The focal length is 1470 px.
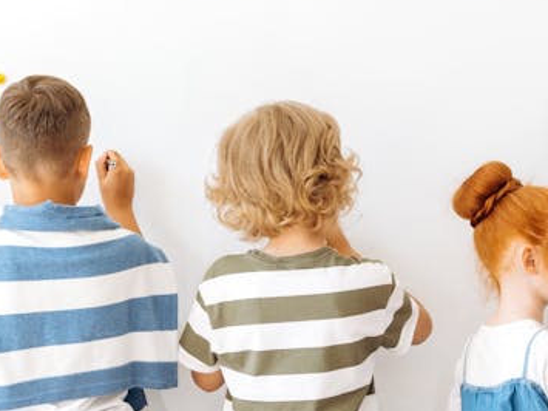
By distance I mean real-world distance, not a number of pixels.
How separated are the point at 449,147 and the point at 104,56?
61 centimetres

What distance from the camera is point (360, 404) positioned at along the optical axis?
7.22ft

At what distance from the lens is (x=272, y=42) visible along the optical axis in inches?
99.7

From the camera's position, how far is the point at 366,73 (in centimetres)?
252

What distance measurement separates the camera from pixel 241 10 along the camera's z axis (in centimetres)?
254

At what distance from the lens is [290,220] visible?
86.1 inches

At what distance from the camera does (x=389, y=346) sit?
225 cm

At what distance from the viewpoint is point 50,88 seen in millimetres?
2294

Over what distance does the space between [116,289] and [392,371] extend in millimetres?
551

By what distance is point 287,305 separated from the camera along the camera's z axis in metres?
2.15

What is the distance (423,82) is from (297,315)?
0.56 meters

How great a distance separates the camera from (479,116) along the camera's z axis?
2.50 m

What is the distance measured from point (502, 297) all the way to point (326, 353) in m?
0.33

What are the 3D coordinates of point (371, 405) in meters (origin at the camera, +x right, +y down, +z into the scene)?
(0.15, 0.31, 2.24)

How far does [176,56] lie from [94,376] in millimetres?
619

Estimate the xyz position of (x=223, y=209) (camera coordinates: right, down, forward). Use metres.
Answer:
(-0.08, 0.01, 2.44)

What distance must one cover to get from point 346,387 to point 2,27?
3.00ft

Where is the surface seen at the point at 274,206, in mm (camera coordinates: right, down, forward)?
(1, 1, 2198)
